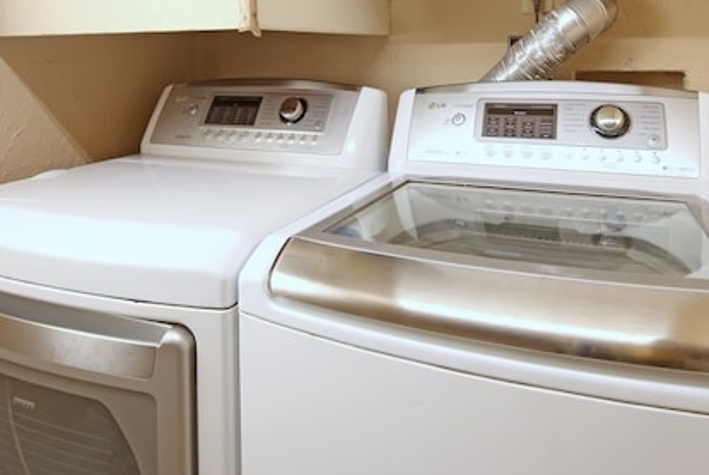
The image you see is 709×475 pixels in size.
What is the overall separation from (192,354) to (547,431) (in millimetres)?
414

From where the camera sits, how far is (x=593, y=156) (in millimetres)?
1202

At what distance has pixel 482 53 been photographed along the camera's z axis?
1.59m

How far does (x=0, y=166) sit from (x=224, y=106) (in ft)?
1.42

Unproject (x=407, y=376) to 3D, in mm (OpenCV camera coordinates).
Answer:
(53, 139, 737)

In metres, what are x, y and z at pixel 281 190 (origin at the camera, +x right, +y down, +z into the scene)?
(-0.11, -0.07, 1.17)

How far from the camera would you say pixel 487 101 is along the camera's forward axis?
1309 millimetres

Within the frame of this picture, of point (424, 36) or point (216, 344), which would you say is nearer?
point (216, 344)

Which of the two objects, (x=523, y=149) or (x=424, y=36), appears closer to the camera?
(x=523, y=149)

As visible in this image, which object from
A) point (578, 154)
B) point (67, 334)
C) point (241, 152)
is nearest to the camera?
point (67, 334)

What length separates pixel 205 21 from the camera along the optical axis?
3.66 ft

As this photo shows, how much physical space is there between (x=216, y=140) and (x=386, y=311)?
84 centimetres

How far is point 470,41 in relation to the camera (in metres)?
1.60

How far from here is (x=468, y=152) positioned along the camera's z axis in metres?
1.29

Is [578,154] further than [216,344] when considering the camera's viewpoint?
Yes

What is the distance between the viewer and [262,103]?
4.89ft

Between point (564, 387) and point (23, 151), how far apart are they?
1192mm

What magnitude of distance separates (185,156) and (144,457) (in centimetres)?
74

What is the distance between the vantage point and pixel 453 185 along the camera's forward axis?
125 centimetres

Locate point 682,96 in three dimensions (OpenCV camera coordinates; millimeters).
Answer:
(526, -226, 1184)

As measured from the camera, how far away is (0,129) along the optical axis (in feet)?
4.67

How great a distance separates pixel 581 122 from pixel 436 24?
1.68 feet

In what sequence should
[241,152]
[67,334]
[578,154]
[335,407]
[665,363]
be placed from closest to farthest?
[665,363] < [335,407] < [67,334] < [578,154] < [241,152]
